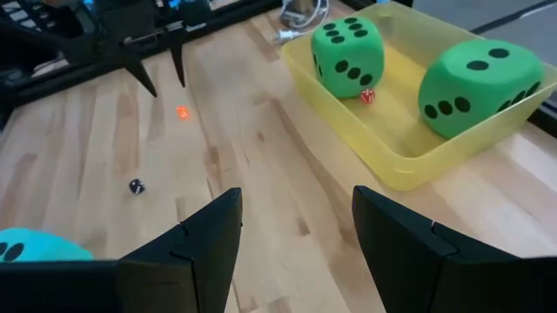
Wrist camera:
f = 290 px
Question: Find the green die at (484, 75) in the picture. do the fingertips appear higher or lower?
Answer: lower

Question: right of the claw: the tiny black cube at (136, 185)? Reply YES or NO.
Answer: NO

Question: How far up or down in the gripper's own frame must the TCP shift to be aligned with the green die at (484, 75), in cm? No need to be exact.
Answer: 3 centimetres up

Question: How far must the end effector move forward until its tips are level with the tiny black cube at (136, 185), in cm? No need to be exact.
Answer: 23 centimetres

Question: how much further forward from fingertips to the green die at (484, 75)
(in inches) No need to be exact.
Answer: 7 inches

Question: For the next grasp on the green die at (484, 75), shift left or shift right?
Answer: right

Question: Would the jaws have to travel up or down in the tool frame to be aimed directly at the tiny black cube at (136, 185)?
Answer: down

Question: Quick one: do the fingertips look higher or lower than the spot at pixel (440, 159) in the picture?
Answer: lower

